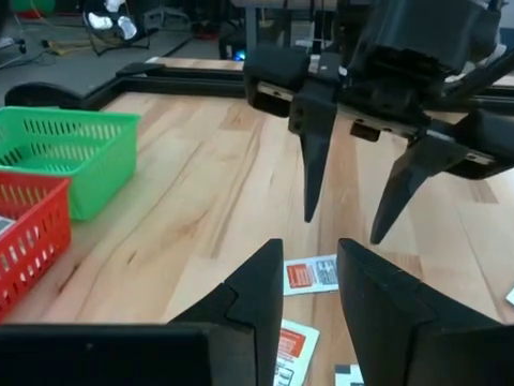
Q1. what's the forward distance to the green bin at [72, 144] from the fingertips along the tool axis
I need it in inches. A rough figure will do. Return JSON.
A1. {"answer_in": 10}

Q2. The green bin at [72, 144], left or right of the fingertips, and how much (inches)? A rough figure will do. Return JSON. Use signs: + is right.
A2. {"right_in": -9}

